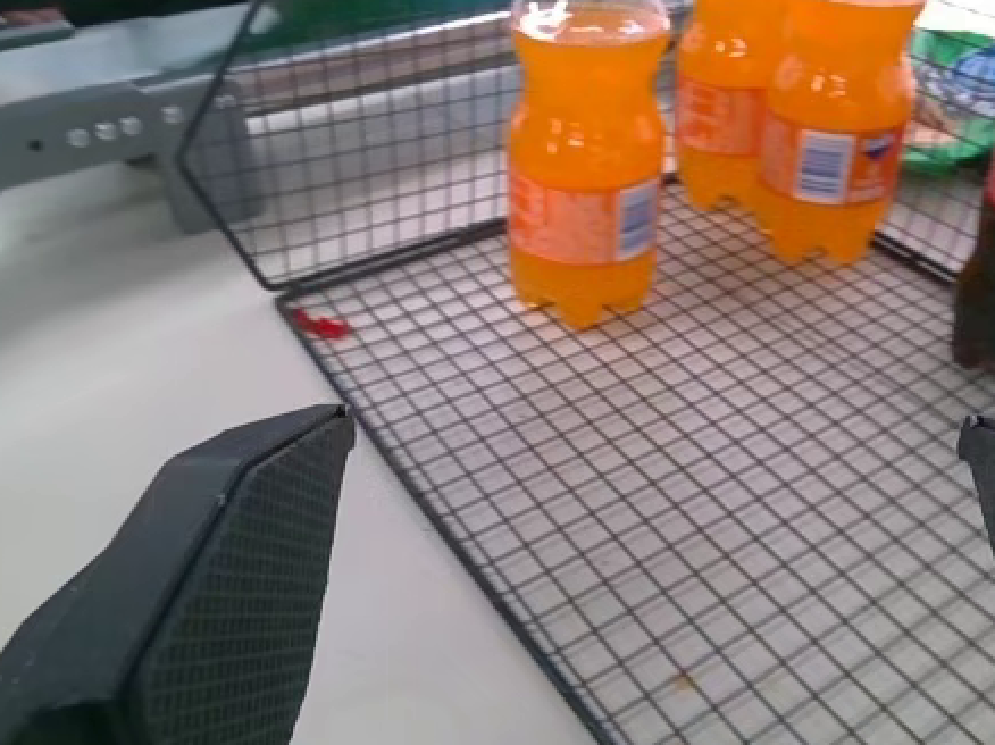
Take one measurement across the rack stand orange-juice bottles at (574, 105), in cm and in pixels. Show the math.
Actual span ≈ 5.4 cm
Endpoints: (514, 105), (659, 105)
Apparent span = 659 - 514 = 145 px
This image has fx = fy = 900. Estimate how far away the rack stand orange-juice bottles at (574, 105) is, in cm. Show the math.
Distance from the camera = focal length × actual span / apparent span = 900 × 5.4 / 145 = 33.5 cm
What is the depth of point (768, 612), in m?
0.270
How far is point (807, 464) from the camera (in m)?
0.320
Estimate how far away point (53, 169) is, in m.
0.376
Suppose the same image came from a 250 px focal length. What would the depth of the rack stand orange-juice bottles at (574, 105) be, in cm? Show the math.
Distance from the camera = focal length × actual span / apparent span = 250 × 5.4 / 145 = 9.3 cm
